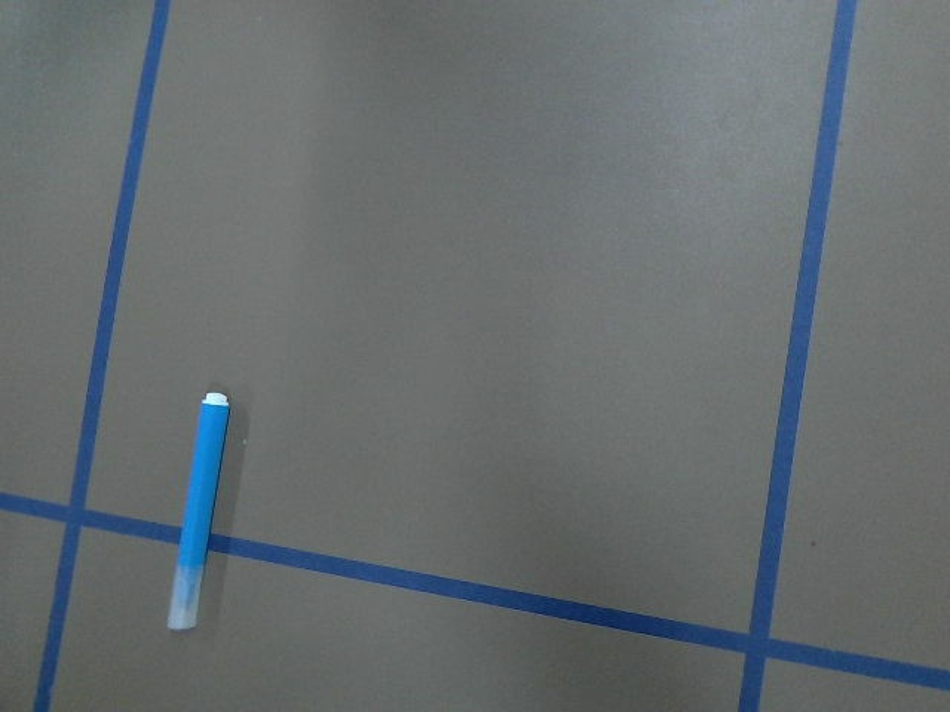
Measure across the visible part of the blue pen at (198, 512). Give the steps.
Physical span ≈ 13.6 cm
Opposite edges: (180, 629), (217, 393)
Apparent span = √((217 - 180)² + (629 - 393)²) = 239 px
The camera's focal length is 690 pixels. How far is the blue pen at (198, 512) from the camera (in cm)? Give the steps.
Depth = focal length × physical span / apparent span = 690 × 13.6 / 239 = 39.3 cm
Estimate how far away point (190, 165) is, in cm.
41.6
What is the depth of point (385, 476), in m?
0.389
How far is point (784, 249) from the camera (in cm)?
37.1
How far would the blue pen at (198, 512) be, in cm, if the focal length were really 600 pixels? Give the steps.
Depth = focal length × physical span / apparent span = 600 × 13.6 / 239 = 34.1 cm
